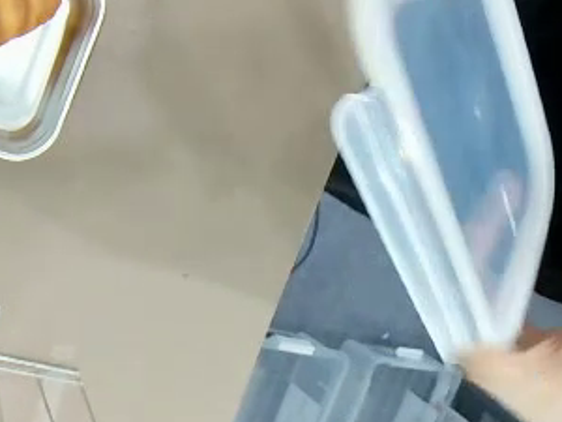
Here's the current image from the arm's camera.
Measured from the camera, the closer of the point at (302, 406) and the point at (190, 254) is the point at (190, 254).
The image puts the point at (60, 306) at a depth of 50.8 cm.
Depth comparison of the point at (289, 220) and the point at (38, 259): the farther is the point at (289, 220).
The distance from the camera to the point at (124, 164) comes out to 50.4 cm.
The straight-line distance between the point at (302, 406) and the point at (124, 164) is 138.0 cm.
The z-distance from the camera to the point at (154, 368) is 56.2 cm.
